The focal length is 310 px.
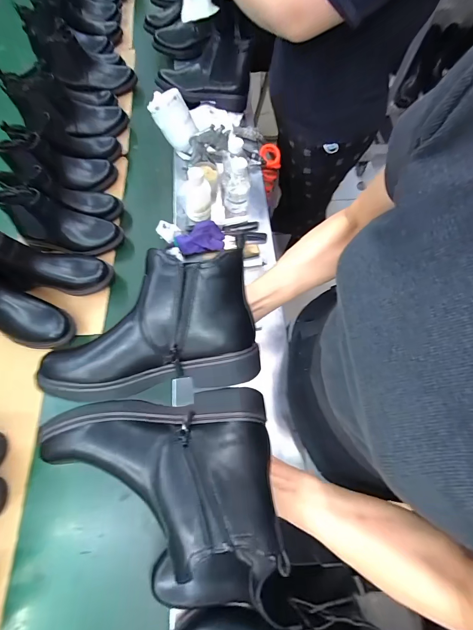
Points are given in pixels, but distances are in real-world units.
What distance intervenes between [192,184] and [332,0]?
0.382 metres

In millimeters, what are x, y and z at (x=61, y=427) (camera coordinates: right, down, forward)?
(-189, 118, 329)

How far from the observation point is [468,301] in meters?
0.188

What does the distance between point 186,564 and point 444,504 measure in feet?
0.708

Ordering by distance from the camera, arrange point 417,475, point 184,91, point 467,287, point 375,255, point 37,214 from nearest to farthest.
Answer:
1. point 467,287
2. point 417,475
3. point 375,255
4. point 37,214
5. point 184,91

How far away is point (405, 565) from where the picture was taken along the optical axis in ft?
1.000

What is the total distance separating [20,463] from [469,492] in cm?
69.1

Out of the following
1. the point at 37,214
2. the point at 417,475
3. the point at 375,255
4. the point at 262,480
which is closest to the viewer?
the point at 417,475

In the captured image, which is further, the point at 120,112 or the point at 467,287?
the point at 120,112

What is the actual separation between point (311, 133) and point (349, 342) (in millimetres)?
702

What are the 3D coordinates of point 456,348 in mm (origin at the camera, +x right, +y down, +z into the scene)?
(132, 18, 194)

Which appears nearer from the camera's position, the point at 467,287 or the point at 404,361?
the point at 467,287

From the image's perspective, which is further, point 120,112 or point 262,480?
point 120,112

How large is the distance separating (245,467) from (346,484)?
0.604ft

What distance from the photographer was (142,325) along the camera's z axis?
334 mm

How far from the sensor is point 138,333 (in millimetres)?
336

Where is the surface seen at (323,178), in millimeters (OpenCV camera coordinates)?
(259, -417, 904)

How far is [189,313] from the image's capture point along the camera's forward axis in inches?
13.37

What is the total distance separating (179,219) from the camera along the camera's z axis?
73.4 centimetres

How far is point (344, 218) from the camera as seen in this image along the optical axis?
0.394 metres

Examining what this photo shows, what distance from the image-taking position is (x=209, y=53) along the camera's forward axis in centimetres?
74.5

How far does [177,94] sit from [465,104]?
2.201ft

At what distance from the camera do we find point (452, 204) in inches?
7.43
